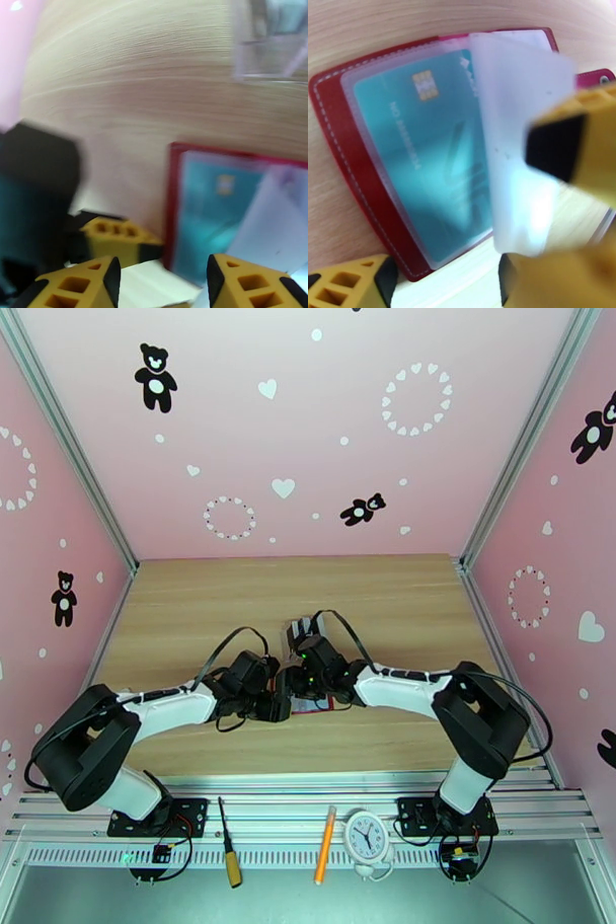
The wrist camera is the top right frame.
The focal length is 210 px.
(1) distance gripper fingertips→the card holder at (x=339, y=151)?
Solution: 6.7 cm
